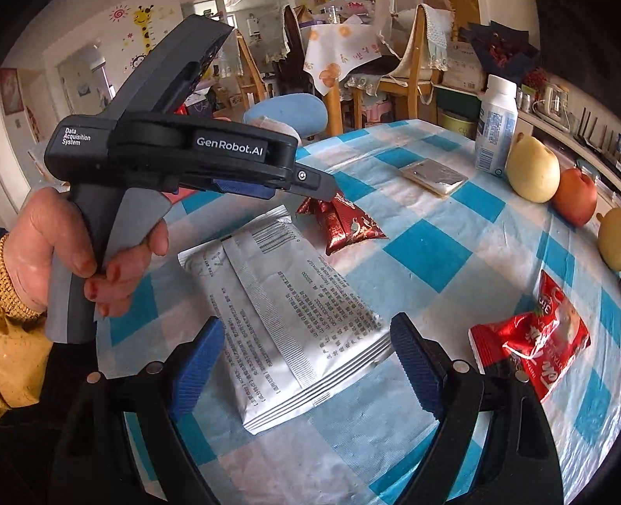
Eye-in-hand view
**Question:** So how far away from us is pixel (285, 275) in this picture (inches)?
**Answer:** About 5.7 in.

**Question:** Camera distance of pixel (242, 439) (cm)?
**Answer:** 9.6 cm.

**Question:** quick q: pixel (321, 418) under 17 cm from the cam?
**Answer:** Yes

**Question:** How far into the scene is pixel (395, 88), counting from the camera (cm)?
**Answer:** Somewhere near 102.8 cm.

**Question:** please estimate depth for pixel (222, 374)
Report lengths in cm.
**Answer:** It's 12.2 cm away.

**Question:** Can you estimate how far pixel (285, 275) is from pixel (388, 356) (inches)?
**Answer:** ~3.0 in

